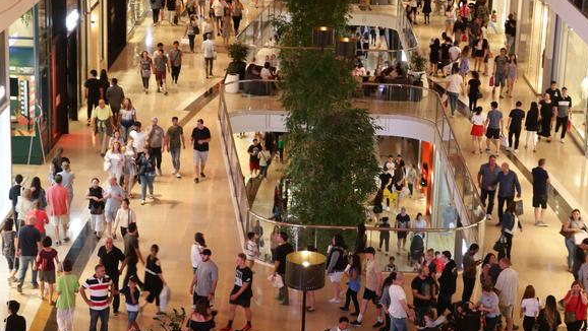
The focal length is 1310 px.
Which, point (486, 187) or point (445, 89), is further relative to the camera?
point (445, 89)

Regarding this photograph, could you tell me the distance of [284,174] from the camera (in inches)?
946

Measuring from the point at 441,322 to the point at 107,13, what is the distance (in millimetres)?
20817

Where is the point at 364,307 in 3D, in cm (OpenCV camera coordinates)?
(102, 204, 1880)

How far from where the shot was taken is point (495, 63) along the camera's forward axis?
33334 mm

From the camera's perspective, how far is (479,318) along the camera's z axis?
17.7m

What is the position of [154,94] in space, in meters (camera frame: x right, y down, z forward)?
(-3.51, -1.77, 32.72)

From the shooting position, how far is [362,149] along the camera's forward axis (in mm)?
22123

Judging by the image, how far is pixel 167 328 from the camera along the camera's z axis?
1818 centimetres

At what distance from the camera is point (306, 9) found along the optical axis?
31.1 meters

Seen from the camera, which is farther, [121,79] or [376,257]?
[121,79]

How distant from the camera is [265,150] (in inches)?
1268

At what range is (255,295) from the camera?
19.7m

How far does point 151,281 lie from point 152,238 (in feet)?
12.5

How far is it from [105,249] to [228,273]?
9.07ft

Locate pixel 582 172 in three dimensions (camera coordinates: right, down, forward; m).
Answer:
(6.29, 0.14, 28.46)

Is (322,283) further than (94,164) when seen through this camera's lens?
No

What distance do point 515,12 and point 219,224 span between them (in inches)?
853

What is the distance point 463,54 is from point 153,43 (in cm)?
1068

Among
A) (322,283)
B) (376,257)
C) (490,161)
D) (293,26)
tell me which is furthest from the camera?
(293,26)

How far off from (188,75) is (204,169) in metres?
9.22

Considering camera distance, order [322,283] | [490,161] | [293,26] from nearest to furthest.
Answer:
[322,283] → [490,161] → [293,26]

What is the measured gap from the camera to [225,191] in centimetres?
2517
